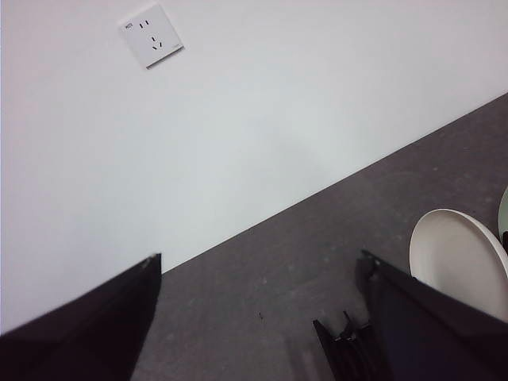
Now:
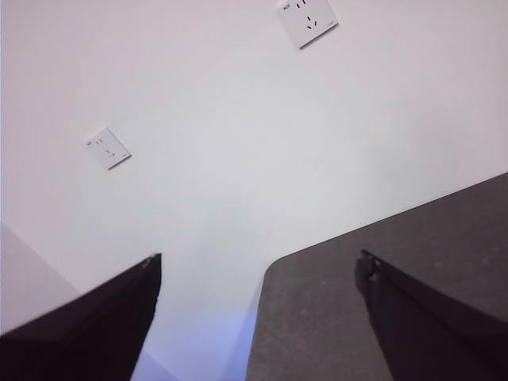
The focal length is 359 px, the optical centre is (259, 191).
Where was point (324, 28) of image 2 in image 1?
[169, 50]
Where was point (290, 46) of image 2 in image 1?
[136, 65]
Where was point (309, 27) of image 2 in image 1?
[154, 47]
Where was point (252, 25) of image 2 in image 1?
[91, 41]
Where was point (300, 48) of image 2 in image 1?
[147, 68]
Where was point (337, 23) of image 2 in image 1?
[183, 46]
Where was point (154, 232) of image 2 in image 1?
out of view
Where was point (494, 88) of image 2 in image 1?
[322, 111]
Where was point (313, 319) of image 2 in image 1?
[180, 342]
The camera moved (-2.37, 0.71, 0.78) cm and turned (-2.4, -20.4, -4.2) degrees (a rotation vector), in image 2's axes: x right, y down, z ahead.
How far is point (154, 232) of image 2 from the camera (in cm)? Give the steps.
Same point in image 1: out of view, so can't triangulate
Depth ≈ 102.3 cm
